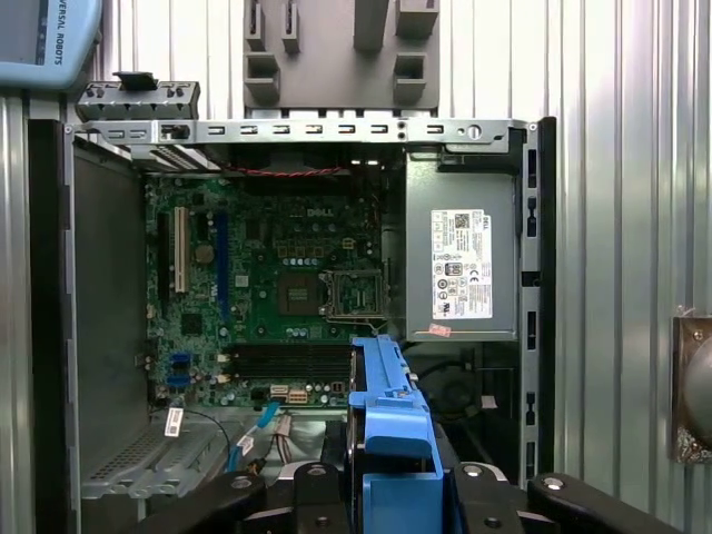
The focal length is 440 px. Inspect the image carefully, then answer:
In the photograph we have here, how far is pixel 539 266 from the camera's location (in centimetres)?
30.3

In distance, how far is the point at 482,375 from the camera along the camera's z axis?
1.060ft

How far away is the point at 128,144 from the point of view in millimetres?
294

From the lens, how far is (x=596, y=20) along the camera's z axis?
468 millimetres

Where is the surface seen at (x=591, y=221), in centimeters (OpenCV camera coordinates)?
(25.4, -5.5, 47.1)

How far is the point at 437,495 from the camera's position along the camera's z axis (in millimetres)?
111

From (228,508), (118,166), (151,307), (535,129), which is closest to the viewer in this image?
(228,508)

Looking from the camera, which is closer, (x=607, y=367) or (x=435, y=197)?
(x=435, y=197)

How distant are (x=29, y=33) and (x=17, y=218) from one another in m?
0.19

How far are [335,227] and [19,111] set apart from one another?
0.36 meters

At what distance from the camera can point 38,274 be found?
0.30 meters

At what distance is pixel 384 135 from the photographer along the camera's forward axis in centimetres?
29.5

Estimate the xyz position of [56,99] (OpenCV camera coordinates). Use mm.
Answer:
(-322, -186, 466)

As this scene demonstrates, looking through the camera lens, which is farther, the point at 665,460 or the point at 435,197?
the point at 665,460

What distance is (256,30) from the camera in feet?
1.44

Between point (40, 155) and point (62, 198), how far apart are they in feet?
0.10

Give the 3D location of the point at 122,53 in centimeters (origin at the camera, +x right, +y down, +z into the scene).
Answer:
(-24.9, -23.5, 46.5)

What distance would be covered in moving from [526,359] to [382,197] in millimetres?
222

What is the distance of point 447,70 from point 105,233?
375mm

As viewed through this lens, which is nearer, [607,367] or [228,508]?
[228,508]

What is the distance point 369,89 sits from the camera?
462 millimetres

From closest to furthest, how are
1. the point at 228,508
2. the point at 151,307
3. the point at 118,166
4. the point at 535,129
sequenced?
the point at 228,508 → the point at 535,129 → the point at 118,166 → the point at 151,307

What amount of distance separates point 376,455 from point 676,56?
1.857ft
